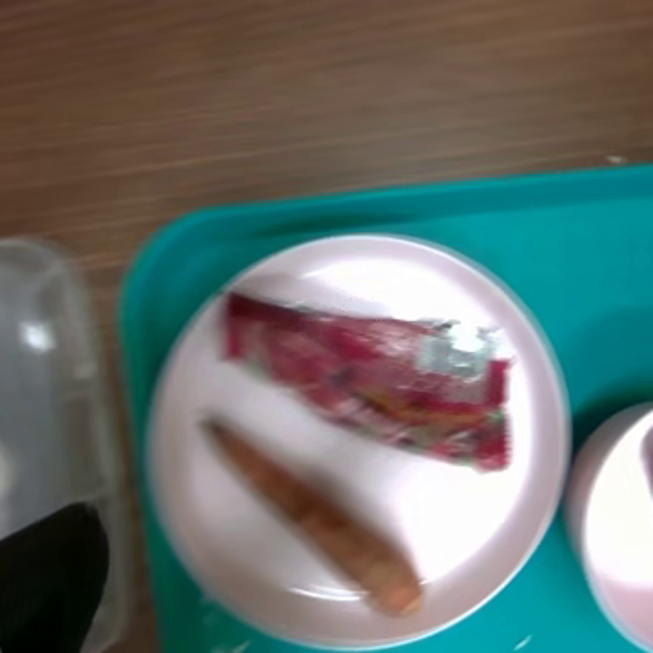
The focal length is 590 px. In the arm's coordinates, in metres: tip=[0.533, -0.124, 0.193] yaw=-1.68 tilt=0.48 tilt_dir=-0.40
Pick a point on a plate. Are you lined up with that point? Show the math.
Plate: pixel (434, 512)
Going straight down, the gripper lands at: (332, 403)
Gap right in the image ≈ 0.050 m
Gap up in the image ≈ -0.056 m
Image right, in the arm's axes = (cos(yaw), sin(yaw)) = (cos(-1.68), sin(-1.68)) = (-0.109, -0.994)
Image up, in the arm's axes = (-sin(yaw), cos(yaw)) = (0.994, -0.109)
Move = gap right × image right + gap up × image up = 0.050 × (-0.109, -0.994) + (-0.056) × (0.994, -0.109) = (-0.061, -0.044) m
Goal = tip + move = (0.533, -0.124) + (-0.061, -0.044) = (0.472, -0.168) m
Length of the move = √((-0.061)² + (-0.044)²) = 0.075 m
Lined up (within 0.02 m)? 0.075 ≥ 0.02, so no
